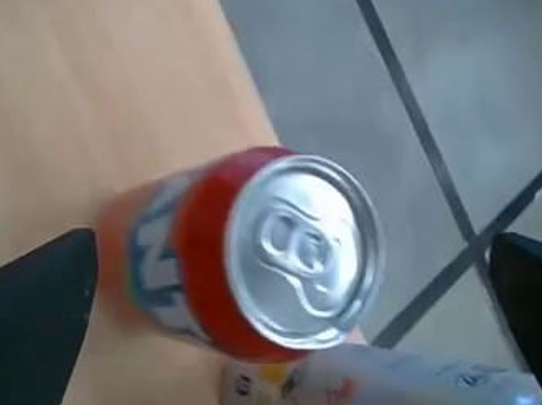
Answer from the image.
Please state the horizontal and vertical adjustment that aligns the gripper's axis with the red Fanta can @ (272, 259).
0.01 metres left; 0.02 metres down
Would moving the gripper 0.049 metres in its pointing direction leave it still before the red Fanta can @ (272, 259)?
no
